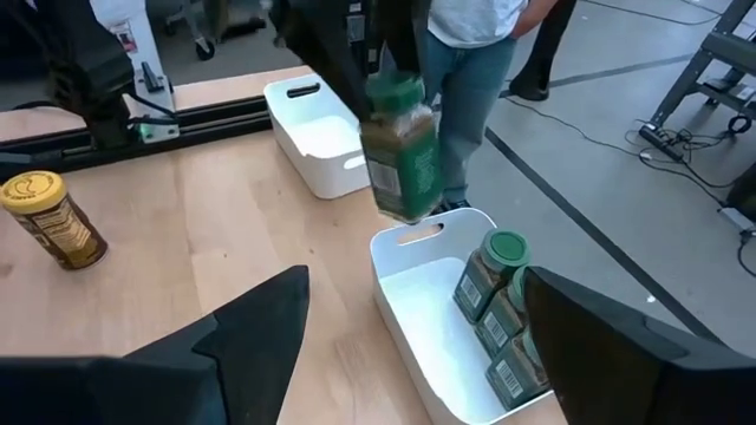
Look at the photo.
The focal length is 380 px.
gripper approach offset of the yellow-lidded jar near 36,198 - 23.9 cm
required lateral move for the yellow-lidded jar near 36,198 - left
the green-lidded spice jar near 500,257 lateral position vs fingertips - right 9.7 cm
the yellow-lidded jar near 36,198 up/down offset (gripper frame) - down 5.5 cm
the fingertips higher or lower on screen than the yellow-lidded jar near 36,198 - lower
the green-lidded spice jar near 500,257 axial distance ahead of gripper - 20.9 cm
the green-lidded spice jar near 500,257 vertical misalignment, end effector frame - down 10.0 cm
